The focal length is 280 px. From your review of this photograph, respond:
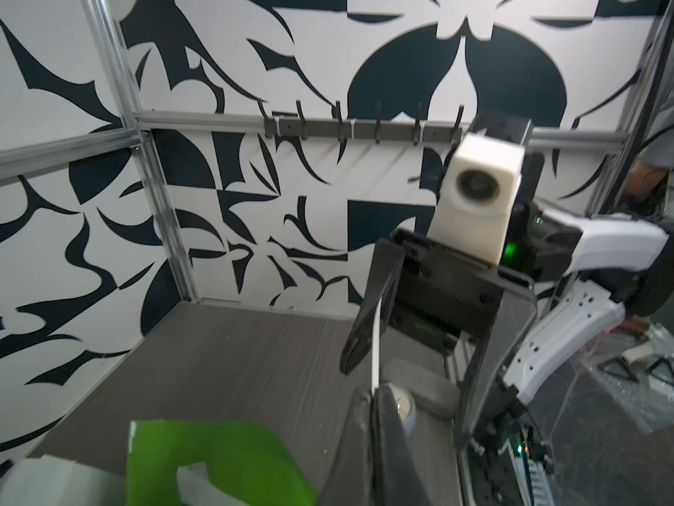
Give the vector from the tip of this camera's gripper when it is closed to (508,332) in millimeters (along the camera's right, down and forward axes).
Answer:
(81, -8, 46)

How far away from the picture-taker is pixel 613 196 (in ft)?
1.657

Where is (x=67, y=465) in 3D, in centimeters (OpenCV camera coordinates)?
(-24.0, 17.8, 29.0)

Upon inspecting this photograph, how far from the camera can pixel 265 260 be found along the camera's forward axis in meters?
0.814

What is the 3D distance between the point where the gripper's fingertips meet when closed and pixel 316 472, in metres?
0.479

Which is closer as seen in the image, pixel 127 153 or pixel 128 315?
pixel 127 153

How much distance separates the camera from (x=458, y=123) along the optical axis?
0.524 metres

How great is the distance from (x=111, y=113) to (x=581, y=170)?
1.002 meters

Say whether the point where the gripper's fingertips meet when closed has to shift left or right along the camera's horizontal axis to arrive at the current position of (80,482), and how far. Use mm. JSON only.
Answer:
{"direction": "left", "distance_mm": 242}

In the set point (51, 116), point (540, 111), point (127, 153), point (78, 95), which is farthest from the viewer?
point (127, 153)

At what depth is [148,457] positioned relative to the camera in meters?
0.287

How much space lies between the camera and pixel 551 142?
1.656ft

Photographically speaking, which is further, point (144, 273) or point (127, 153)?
point (144, 273)

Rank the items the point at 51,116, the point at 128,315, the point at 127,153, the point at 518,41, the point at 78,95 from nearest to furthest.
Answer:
the point at 518,41 → the point at 51,116 → the point at 78,95 → the point at 127,153 → the point at 128,315

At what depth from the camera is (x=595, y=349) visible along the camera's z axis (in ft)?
2.063

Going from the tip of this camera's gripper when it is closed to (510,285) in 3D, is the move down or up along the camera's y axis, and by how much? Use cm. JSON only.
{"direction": "up", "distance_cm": 2.9}

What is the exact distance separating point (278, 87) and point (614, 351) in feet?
3.147

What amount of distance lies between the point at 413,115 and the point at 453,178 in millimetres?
475

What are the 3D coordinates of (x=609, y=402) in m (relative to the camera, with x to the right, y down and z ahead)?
(0.554, 0.285, 0.524)

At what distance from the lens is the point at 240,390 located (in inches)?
24.05

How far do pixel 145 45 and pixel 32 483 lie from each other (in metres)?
0.684

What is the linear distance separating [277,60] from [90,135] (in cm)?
38.9

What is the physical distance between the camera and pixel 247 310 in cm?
81.2

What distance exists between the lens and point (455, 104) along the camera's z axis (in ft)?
1.736

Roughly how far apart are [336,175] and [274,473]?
1.685ft

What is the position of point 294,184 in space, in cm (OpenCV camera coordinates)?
(-9.8, -15.4, 68.6)

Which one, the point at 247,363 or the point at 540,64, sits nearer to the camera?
the point at 540,64
